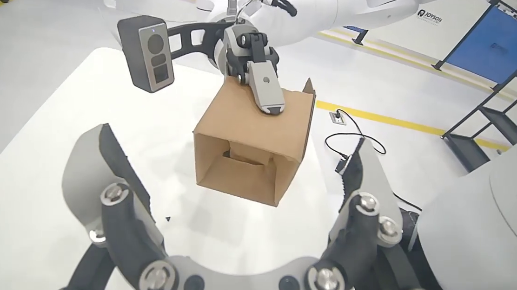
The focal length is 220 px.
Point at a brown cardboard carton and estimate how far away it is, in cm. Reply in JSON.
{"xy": [240, 108], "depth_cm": 17.9}
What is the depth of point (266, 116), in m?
0.174
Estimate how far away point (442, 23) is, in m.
2.755
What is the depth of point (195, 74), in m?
0.618
